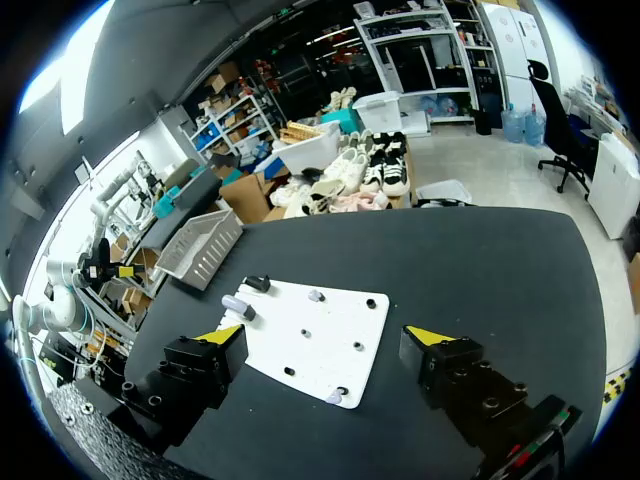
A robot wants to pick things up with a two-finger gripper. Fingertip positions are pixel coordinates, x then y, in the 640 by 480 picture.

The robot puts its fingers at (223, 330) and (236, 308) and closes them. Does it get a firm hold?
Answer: No

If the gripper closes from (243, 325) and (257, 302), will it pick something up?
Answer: Yes

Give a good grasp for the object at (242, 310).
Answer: [[237, 321], [248, 300]]

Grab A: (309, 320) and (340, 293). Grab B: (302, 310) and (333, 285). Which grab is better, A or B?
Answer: B

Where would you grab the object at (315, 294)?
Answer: [[308, 304], [327, 291]]

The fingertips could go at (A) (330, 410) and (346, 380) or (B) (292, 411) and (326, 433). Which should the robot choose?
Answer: A

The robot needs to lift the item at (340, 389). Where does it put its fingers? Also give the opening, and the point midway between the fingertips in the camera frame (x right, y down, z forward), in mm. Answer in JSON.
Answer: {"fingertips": [[324, 390], [352, 399]], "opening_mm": 38, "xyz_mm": [16, 169, 206]}

